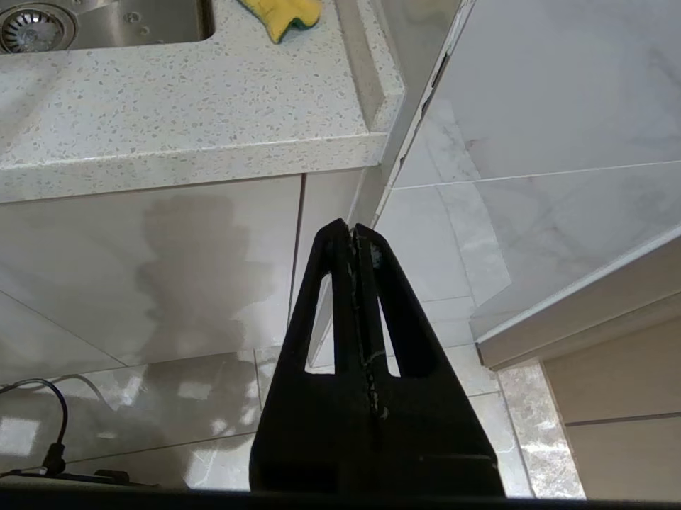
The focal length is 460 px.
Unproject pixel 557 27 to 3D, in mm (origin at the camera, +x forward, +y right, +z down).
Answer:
(248, 114, -121)

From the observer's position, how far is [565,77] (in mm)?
288

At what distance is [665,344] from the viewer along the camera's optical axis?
809 millimetres

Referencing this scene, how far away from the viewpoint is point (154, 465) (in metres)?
0.918

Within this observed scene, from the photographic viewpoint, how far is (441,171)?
0.361 meters

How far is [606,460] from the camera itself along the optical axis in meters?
1.002

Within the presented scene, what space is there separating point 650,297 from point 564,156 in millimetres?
388

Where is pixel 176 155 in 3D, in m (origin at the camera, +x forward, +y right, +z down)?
(0.301, -0.112, -0.067)

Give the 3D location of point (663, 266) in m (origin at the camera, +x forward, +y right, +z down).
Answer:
(0.613, 0.417, 0.015)

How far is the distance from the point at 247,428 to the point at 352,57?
856 millimetres

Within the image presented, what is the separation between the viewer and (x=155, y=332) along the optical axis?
73.9cm

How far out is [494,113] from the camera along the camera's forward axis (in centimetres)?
30.7

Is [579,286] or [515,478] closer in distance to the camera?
[579,286]

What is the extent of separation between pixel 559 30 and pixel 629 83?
9.0 cm

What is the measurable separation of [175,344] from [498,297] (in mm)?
585

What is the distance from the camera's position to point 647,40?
0.272 m

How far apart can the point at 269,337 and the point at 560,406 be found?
27.92 inches

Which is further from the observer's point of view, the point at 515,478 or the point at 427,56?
the point at 515,478

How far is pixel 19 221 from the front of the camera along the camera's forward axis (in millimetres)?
356

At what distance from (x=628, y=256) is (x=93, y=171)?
25.83 inches

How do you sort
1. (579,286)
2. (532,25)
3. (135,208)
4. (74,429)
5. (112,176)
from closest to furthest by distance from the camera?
(532,25), (112,176), (135,208), (579,286), (74,429)

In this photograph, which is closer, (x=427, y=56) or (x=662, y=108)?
(x=427, y=56)

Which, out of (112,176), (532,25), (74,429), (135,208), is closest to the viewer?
(532,25)
